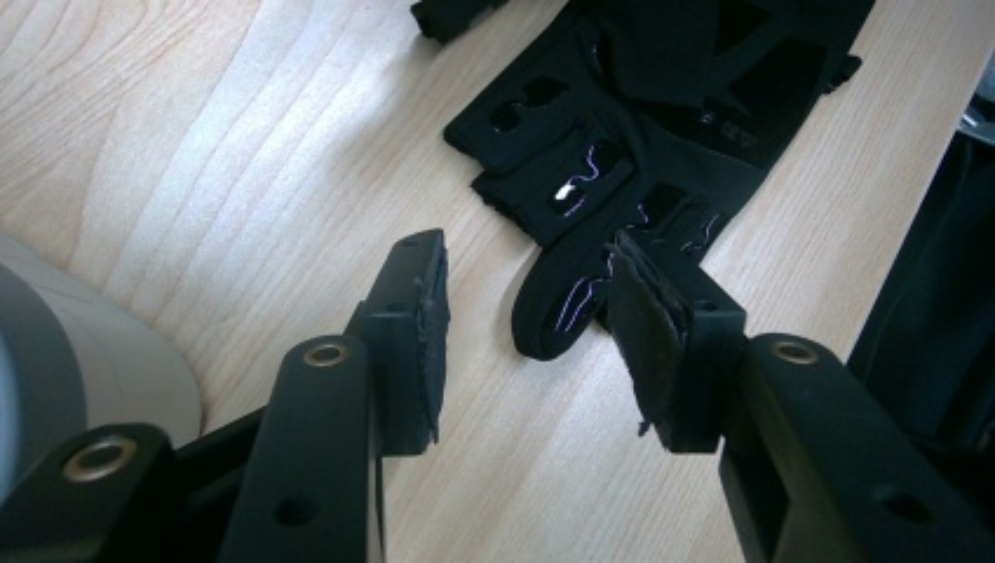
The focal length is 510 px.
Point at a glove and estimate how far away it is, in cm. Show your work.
Pixel: (627, 132)
Opposite edges: (548, 31), (734, 213)
Apparent span = √((734 - 548)² + (213 - 31)²) = 260 px
Physical span ≈ 9.3 cm
Distance from the camera = focal length · physical span / apparent span = 510 · 9.3 / 260 = 18.2 cm
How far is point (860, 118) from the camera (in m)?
0.21
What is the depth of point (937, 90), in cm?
22.1
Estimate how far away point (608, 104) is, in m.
0.18
